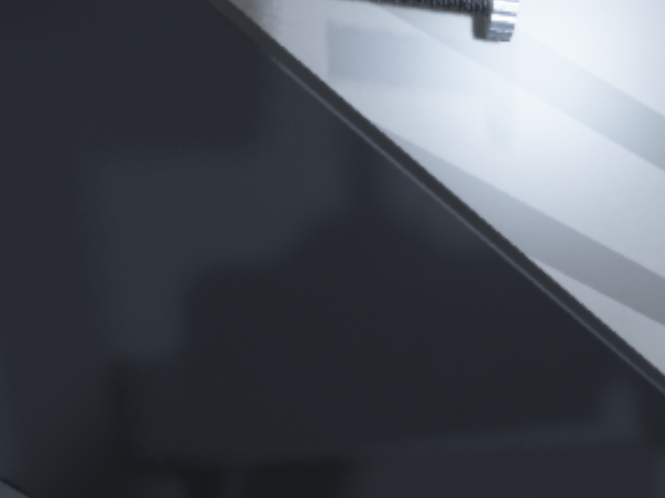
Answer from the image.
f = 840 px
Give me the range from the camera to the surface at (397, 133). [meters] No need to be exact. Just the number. 0.13
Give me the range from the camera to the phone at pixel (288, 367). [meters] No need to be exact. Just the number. 0.13
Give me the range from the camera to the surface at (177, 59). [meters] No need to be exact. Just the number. 0.12
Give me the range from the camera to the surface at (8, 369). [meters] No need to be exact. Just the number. 0.13
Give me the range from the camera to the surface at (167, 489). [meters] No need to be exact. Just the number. 0.13
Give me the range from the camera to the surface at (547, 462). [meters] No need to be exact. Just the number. 0.13
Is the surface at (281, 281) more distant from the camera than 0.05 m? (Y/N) Y
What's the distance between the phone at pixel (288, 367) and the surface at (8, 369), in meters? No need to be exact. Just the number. 0.04
